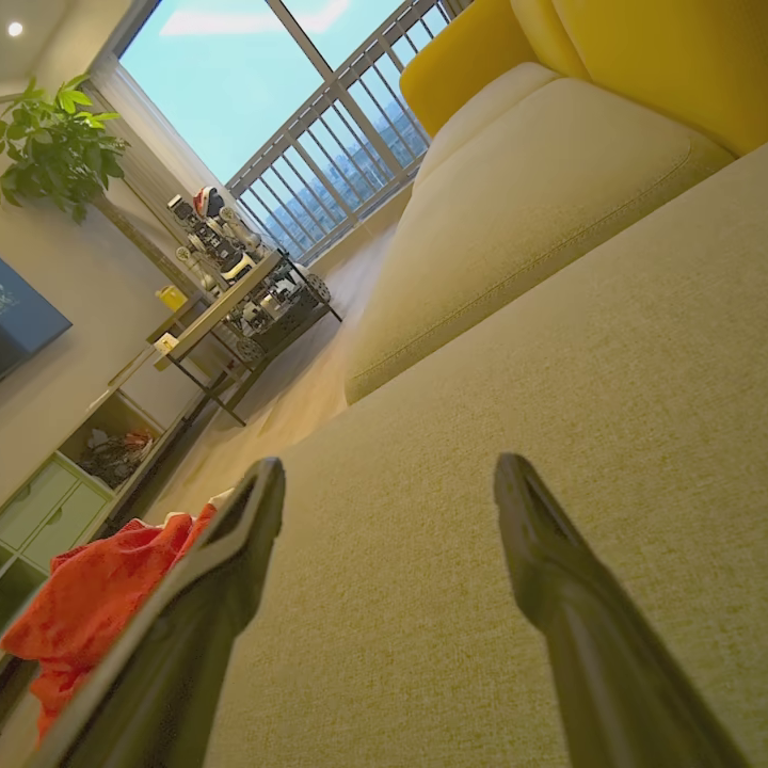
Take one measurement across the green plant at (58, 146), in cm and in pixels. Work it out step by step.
Physical size ≈ 74.8 cm
Endpoints: (6, 202), (92, 111)
Size in the image = sqrt((92 - 6)^2 + (202 - 111)^2) = 125 px
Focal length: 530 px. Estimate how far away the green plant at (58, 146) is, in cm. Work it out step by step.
Depth = focal length * physical size / size in the image = 530 * 74.8 / 125 = 317.2 cm
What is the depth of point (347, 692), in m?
0.26
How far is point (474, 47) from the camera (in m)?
2.38
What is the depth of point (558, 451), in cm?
26.7
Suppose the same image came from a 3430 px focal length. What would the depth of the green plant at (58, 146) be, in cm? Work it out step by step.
Depth = focal length * physical size / size in the image = 3430 * 74.8 / 125 = 2052.5 cm
